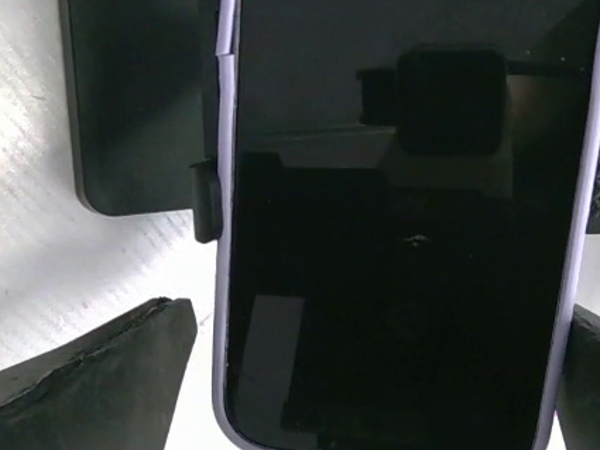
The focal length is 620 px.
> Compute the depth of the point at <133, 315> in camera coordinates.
13.2 cm
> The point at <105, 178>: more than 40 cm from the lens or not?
nope
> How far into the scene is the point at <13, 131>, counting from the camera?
17.4 cm
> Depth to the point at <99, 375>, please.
10.7 cm
